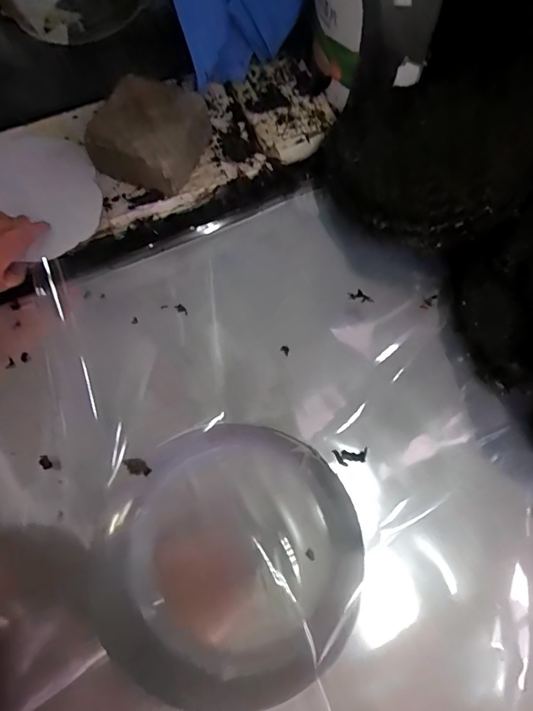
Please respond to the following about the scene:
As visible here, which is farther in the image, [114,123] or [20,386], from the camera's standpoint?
[20,386]

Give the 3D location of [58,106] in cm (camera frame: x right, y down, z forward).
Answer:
(-24.5, -29.4, 54.5)

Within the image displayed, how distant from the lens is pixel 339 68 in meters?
0.510

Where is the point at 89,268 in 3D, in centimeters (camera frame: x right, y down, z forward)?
(-19.0, -9.4, 49.4)

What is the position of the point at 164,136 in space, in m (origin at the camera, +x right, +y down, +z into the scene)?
(-0.106, -0.228, 0.479)

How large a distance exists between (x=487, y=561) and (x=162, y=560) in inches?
11.77

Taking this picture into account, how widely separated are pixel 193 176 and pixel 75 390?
0.913 feet

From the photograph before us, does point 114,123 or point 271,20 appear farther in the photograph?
point 271,20

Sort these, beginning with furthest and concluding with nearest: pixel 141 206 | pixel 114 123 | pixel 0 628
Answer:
pixel 141 206
pixel 114 123
pixel 0 628

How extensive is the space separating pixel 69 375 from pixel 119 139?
0.836ft

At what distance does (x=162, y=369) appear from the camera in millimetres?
529

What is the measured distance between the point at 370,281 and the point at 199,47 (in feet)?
1.092

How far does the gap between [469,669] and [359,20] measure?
1.908ft

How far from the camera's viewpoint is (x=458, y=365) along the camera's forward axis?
18.56 inches

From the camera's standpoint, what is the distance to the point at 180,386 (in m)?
0.542

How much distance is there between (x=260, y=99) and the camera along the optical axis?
1.801ft

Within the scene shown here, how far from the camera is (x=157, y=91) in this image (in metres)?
0.479

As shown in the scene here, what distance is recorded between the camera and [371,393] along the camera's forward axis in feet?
1.493

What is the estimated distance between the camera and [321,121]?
21.10 inches

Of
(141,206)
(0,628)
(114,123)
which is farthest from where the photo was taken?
(141,206)

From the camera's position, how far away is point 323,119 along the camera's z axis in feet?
1.760

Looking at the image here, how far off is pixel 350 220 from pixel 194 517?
0.336 m

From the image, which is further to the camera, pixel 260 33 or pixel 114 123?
pixel 260 33
